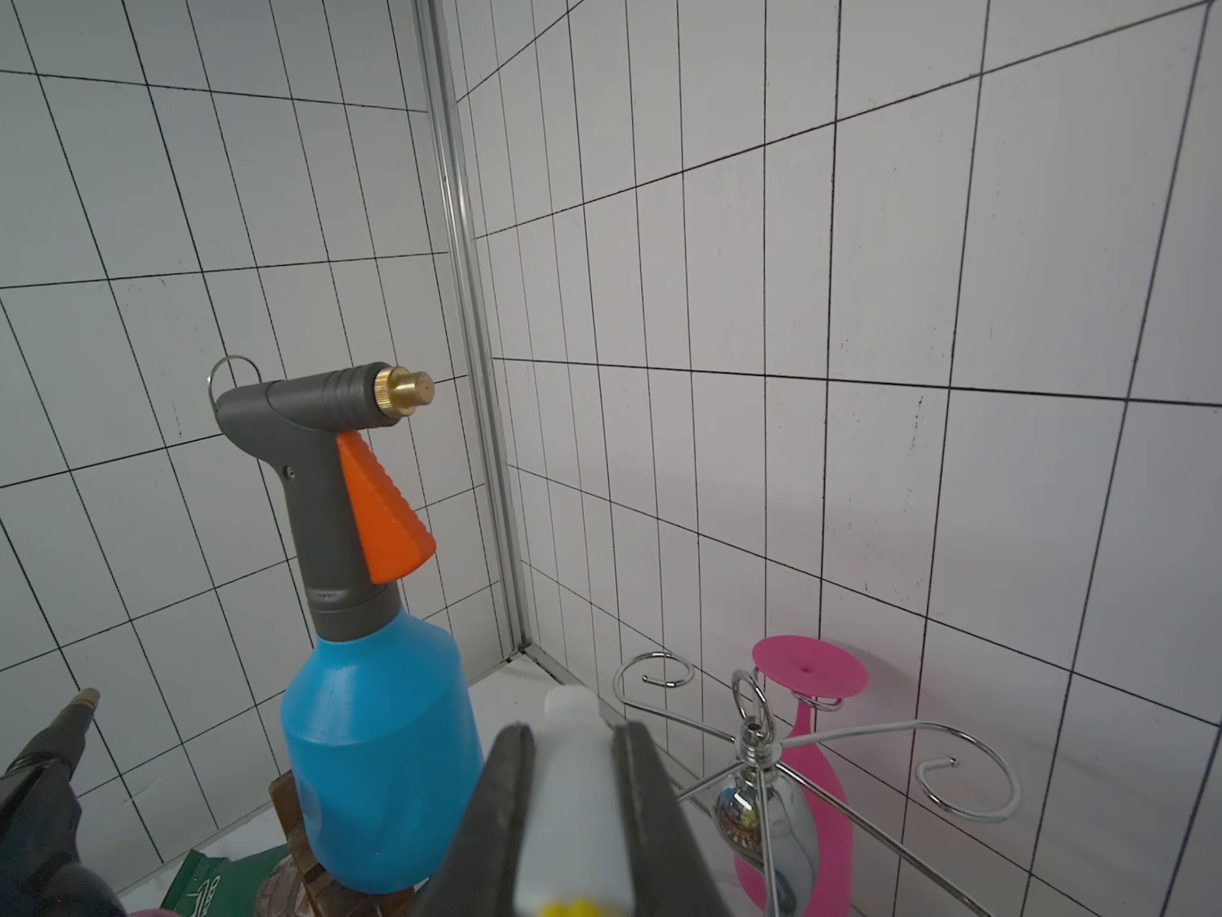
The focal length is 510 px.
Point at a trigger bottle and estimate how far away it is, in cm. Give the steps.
Position in the image: (376, 701)
Edges: (320, 374), (421, 879)
Apparent span = √((421 - 320)² + (879 - 374)²) = 515 px
Real span ≈ 23.5 cm
Depth = focal length · real span / apparent span = 510 · 23.5 / 515 = 23.3 cm
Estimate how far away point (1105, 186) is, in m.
0.258
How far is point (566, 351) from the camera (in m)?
0.647
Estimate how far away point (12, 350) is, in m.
0.492
